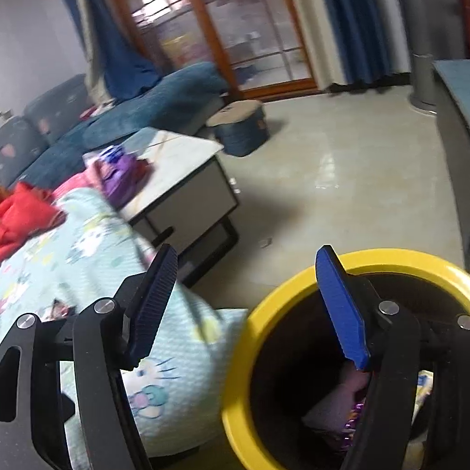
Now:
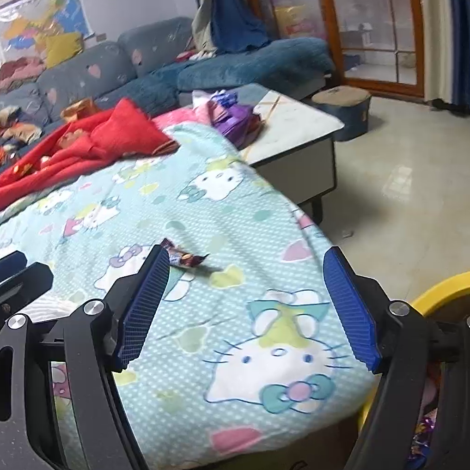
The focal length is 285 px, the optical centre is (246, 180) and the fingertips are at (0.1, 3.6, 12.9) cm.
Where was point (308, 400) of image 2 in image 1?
[149, 407]
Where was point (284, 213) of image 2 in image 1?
[132, 256]
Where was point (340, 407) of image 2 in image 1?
[184, 412]
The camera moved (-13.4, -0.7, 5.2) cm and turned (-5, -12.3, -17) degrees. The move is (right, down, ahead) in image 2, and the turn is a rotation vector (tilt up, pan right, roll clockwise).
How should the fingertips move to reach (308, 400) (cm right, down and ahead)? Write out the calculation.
Match in image 1: (149, 407)
Lens distortion: too large to triangulate
Depth ≈ 15.0 cm
Right of the camera ≈ 4.4 cm
Down from the camera ≈ 15.3 cm
From the fingertips = (right, down, depth) − fingertips = (4.4, 15.3, 15.0) − (0.1, 3.6, 12.9) = (4.3, 11.7, 2.1) cm
If I closed now, would that point be between the fingertips? no
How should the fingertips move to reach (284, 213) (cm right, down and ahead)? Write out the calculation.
Match in image 1: (132, 256)
Lens distortion: too large to triangulate
Depth ≈ 32.1 cm
Right of the camera = (x − centre x) × depth ÷ focal length = (284 − 246) × 32.1 ÷ 285 = 4.3 cm
Down from the camera = (y − centre y) × depth ÷ focal length = (213 − 180) × 32.1 ÷ 285 = 3.7 cm
From the fingertips = (right, down, depth) − fingertips = (4.3, 3.7, 32.1) − (0.1, 3.6, 12.9) = (4.2, 0.1, 19.2) cm
If I closed now, would that point be between the fingertips? no
